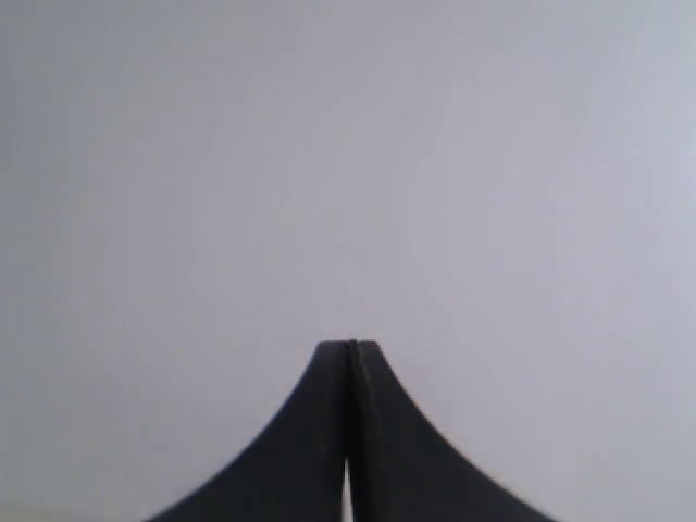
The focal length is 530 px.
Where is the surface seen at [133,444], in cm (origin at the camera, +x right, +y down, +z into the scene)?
(-23.8, 23.2, 60.4)

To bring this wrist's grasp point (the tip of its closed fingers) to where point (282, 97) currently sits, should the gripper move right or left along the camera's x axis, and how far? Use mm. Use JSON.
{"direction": "left", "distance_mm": 70}

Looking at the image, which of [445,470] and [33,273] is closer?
[445,470]

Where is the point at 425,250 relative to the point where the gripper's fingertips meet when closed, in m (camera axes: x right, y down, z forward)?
(0.086, -0.017, 0.467)

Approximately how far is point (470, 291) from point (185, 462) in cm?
37.0

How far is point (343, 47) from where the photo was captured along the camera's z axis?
1.862ft

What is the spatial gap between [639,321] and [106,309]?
0.586 meters

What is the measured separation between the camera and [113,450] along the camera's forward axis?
604mm

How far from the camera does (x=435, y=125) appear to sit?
0.576m

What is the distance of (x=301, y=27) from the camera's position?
56.5 cm

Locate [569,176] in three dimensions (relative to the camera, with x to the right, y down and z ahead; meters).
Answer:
(0.239, -0.065, 0.578)

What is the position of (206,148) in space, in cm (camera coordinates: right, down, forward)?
(-15.1, -9.5, 57.7)

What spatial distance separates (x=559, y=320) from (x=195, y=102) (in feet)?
1.511

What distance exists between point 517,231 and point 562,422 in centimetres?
22.1

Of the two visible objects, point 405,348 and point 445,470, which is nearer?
point 445,470

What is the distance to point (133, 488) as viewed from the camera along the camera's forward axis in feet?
1.990

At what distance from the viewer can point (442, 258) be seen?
0.587m

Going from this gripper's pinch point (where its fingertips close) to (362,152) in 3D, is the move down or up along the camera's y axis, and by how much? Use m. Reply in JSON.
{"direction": "up", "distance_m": 0.123}

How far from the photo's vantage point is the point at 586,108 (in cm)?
57.2

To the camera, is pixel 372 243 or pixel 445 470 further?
pixel 372 243

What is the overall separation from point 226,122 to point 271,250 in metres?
0.146

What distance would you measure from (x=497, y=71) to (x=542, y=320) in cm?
27.4

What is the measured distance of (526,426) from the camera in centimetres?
60.1

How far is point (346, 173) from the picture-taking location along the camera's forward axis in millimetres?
579

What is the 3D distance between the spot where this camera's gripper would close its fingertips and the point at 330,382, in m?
0.022
